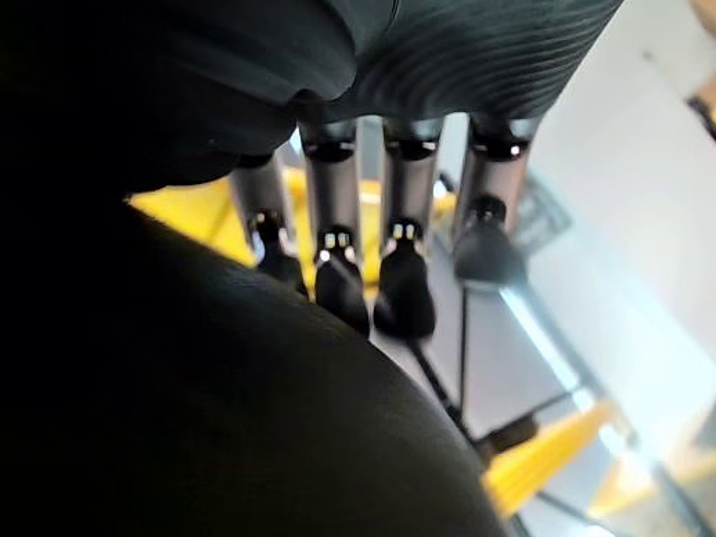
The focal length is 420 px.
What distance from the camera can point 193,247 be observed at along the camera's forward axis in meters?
0.065

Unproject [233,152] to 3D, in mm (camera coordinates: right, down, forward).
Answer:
(-22, -20, 74)

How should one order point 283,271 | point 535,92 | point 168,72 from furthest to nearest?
point 283,271 > point 535,92 > point 168,72

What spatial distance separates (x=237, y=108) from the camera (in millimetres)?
64

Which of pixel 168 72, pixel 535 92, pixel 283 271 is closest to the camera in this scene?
pixel 168 72

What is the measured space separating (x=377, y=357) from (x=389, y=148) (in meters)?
0.078

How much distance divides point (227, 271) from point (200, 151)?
0.020m

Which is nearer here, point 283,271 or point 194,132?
point 194,132

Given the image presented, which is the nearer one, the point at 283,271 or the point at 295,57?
the point at 295,57

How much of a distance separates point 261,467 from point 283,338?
19 millimetres

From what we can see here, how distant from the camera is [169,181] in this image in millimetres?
70

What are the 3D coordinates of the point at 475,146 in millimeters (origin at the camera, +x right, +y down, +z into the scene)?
(31, -32, 113)

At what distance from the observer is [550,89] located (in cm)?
8.4

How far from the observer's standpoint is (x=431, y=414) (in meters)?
0.072

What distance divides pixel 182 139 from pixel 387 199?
8.4 cm

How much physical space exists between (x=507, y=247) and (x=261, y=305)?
8.8 centimetres

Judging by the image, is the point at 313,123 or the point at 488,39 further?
the point at 313,123

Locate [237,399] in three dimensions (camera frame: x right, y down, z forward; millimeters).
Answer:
(-15, 16, 50)

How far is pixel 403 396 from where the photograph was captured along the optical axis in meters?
0.068

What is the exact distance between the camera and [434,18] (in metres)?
0.066

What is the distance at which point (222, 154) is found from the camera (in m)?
0.072

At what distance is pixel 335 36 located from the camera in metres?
0.063
